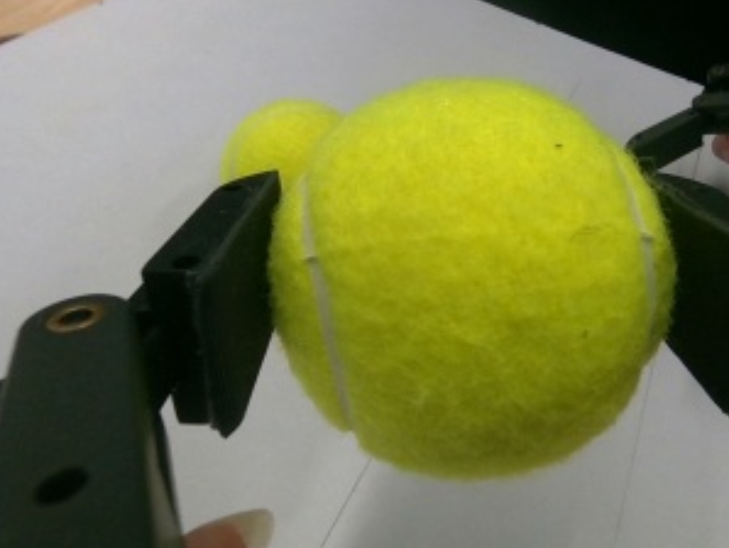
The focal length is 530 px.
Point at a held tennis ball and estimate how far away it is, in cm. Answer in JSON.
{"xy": [475, 270], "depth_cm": 7.6}
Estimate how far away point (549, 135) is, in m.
0.082
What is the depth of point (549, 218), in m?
0.077
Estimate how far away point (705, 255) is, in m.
0.090
